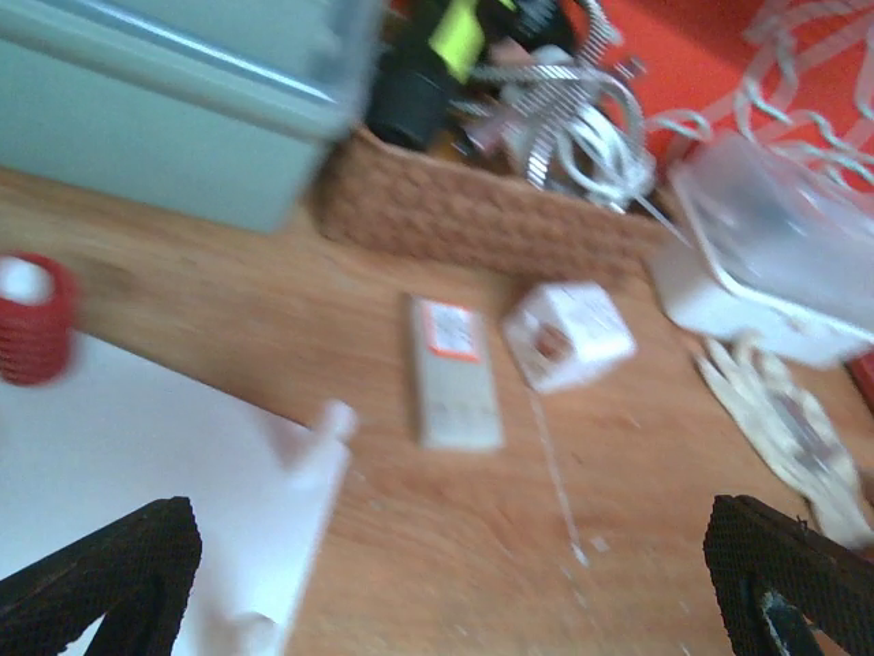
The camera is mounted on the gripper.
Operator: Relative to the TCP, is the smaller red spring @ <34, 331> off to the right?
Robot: no
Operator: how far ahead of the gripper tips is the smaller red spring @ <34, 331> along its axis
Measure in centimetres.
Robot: 9.5 centimetres.
